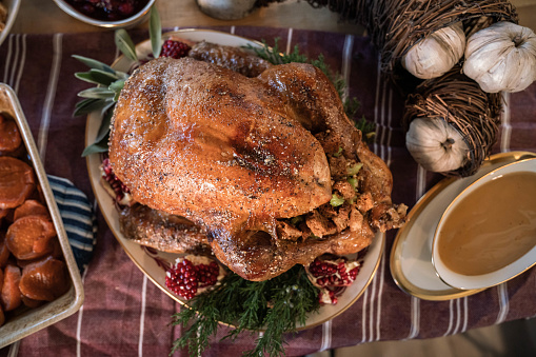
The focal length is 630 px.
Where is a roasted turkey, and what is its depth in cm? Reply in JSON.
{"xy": [246, 165], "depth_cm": 70.7}
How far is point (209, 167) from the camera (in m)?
0.706
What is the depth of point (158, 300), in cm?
91.4
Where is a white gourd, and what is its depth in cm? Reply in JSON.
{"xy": [436, 144], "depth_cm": 84.0}
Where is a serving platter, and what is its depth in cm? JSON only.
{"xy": [167, 259], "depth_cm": 87.6}
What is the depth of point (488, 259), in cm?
89.4
